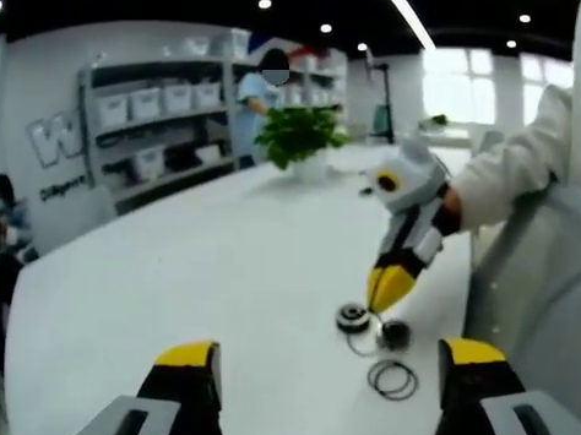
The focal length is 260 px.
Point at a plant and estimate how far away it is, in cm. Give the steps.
Position in the image: (296, 132)
Opposite edges: (262, 145), (334, 116)
Apparent size = √((334 - 262)² + (145 - 116)²) = 78 px
Physical size ≈ 28.8 cm
Distance from the camera = focal length · physical size / apparent size = 260 · 28.8 / 78 = 96.0 cm
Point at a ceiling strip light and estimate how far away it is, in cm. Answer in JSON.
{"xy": [410, 18], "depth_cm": 277.5}
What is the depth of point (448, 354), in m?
0.094
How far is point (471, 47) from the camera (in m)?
3.516
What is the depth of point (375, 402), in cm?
20.4
